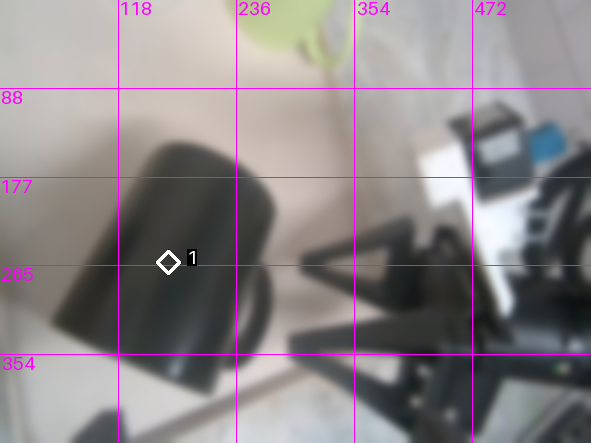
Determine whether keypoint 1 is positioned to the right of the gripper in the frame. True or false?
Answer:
false
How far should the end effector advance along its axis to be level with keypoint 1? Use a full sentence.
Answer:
Only counting the approach direction, keypoint 1 is forward of the fingertip plane by 3.0 in.
